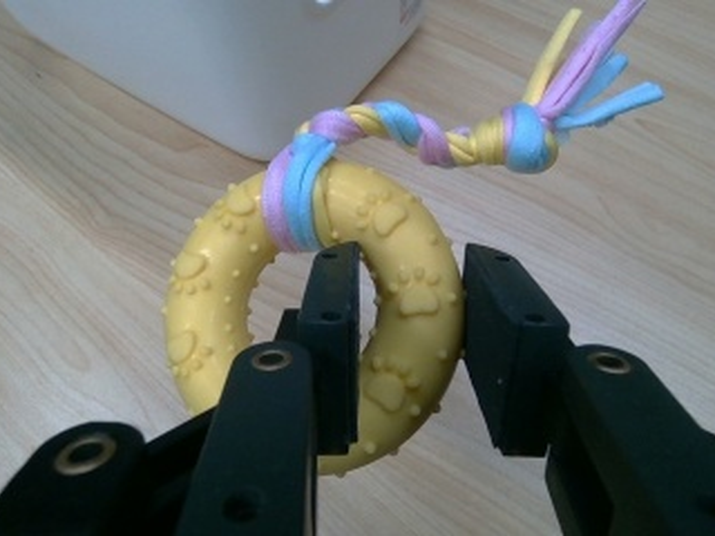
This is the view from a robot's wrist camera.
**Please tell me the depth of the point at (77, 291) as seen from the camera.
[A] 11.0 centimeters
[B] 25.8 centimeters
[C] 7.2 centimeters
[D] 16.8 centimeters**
[B]

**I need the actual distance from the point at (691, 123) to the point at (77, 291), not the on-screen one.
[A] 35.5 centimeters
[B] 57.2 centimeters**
[A]

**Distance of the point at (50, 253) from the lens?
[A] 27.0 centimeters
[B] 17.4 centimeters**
[A]

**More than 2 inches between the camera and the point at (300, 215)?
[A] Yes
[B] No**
[A]

